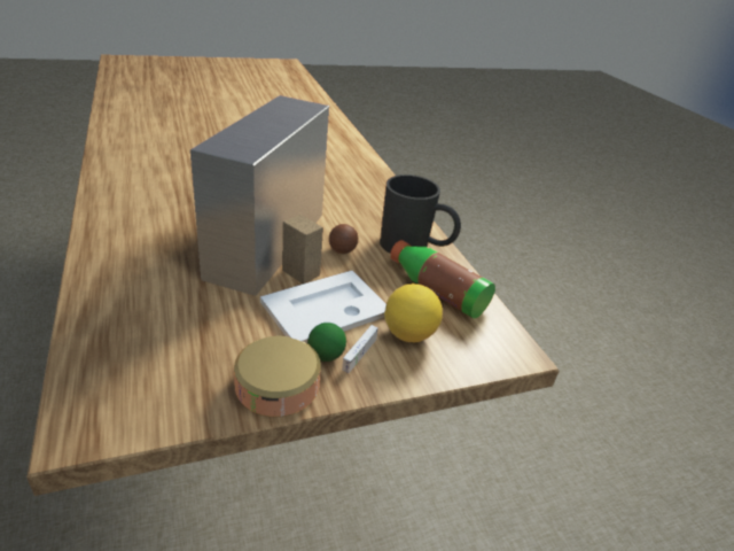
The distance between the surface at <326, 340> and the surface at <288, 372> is 5.9 centimetres.
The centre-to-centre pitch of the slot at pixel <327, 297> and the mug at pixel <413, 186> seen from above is 18.9 centimetres.
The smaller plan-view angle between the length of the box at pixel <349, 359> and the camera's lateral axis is 62 deg.
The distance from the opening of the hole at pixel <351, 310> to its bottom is 0.8 centimetres.
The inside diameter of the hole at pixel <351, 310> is 2.0 centimetres.
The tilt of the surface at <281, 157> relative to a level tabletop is 90 deg.
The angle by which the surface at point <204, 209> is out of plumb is 0 deg.
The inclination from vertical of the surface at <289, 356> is 90 deg.
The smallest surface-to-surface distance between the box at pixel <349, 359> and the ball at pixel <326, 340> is 0.5 centimetres.
